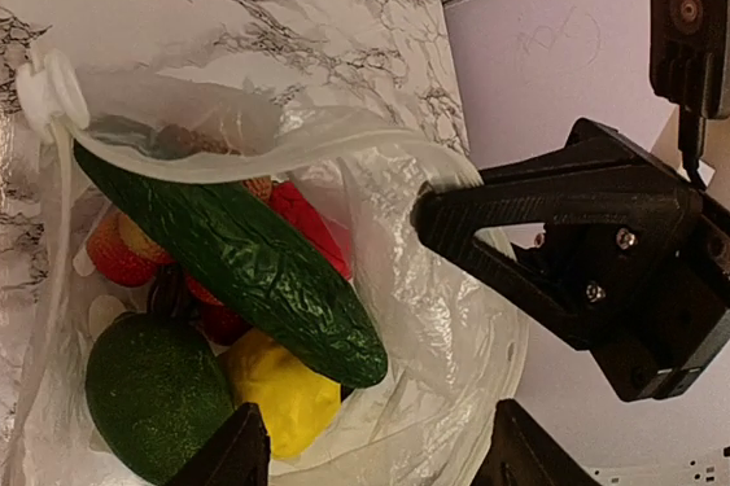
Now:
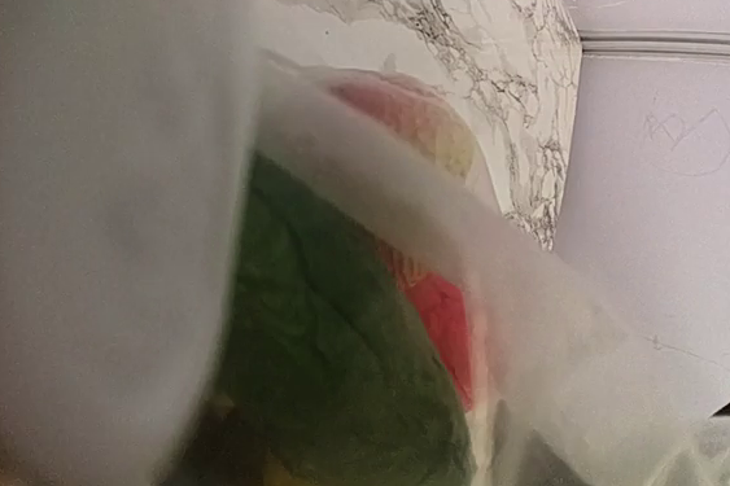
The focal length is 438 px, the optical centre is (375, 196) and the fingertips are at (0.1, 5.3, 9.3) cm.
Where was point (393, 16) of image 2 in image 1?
[238, 47]
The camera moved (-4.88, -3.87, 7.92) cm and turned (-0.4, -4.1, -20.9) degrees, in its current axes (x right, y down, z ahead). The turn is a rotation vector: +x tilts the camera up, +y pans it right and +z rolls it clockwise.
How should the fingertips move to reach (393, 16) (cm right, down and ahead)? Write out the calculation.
In image 1: (238, 47)
Lens distortion: too large to triangulate
Estimated depth ≈ 25.9 cm
Right of the camera ≈ 1.2 cm
Down from the camera ≈ -11.3 cm
Offset = (right, down, depth) - fingertips = (1.2, -11.3, 25.9) - (0.1, 5.3, 9.3) = (1.1, -16.6, 16.6) cm
Between the fingers? no
